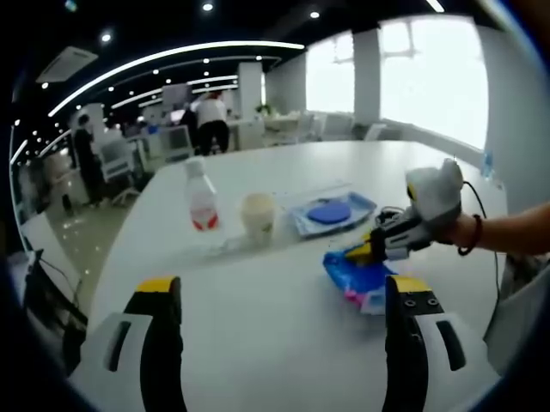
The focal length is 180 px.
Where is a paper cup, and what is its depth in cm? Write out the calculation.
Pixel: (259, 205)
Opposite edges: (257, 193), (257, 245)
Size in pixels = 245 - 193 = 52 px
Actual size ~ 9.6 cm
Depth = focal length * actual size / size in pixels = 180 * 9.6 / 52 = 33.2 cm
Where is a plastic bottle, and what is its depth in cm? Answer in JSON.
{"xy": [201, 192], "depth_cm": 25.8}
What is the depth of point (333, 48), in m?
2.678
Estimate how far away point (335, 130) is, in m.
2.300
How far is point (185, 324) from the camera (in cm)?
18.7
